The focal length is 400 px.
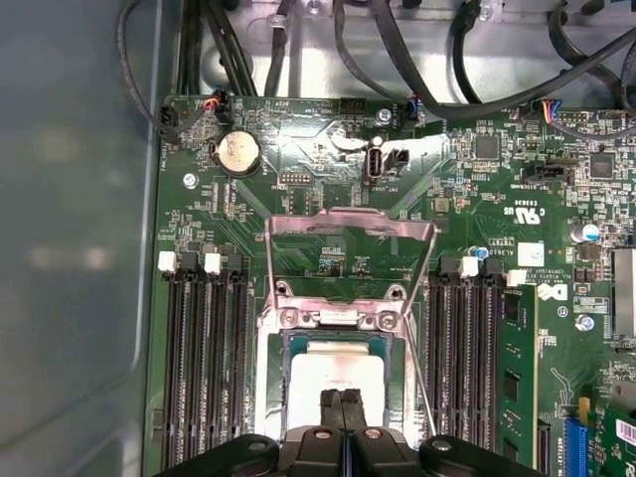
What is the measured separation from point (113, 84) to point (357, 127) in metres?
0.109

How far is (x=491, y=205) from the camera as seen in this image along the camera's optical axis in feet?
0.638

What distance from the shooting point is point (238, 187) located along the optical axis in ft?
0.636

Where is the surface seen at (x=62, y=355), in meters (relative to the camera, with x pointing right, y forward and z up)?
(-0.084, 0.128, -0.037)

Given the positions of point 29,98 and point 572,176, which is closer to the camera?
point 29,98

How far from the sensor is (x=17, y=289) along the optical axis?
4.26 inches

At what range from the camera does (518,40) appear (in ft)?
0.701

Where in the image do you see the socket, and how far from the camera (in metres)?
[270, 389], 0.185 metres

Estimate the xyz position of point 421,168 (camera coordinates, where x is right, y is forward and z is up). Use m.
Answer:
(0.052, 0.195, 0.037)

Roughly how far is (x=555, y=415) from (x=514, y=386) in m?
0.041

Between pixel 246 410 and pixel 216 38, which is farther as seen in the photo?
pixel 216 38

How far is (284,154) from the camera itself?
19.5cm

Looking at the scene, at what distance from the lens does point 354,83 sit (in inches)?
8.28

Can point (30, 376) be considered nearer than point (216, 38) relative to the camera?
Yes

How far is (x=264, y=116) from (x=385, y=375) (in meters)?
0.138

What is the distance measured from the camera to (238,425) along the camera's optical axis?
0.185 m

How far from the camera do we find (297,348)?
18.5 centimetres

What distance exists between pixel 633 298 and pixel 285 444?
176 millimetres

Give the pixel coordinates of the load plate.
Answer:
(350,220)
